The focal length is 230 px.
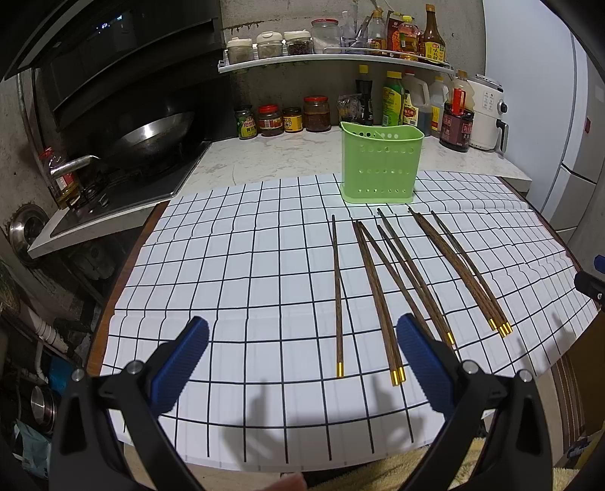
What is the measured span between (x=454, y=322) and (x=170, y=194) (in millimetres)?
636

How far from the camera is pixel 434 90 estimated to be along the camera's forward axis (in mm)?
605

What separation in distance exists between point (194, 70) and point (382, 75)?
2.218 feet

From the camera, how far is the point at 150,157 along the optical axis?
0.54m

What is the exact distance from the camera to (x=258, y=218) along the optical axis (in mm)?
393

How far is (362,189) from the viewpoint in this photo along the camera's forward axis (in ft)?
1.30

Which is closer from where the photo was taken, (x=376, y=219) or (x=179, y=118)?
(x=376, y=219)

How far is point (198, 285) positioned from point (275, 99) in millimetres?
734

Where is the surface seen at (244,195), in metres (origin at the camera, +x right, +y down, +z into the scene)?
(-0.118, -0.122, 0.463)

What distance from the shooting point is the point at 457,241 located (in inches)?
12.77

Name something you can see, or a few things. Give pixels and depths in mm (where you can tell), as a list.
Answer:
- single chopstick (337, 295): 280 mm
- white grid cloth (246, 287): 297 mm
- green perforated utensil holder (381, 162): 356 mm
- wok (151, 136)

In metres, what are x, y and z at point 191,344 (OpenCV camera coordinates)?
(-0.048, 0.039, 0.089)

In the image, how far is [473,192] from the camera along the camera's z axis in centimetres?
42.6

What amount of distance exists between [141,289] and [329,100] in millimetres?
830

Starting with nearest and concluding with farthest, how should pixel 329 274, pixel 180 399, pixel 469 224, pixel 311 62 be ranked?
1. pixel 180 399
2. pixel 329 274
3. pixel 469 224
4. pixel 311 62

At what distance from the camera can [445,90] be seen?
0.57 meters

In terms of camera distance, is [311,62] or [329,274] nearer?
[329,274]

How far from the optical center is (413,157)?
0.34 meters
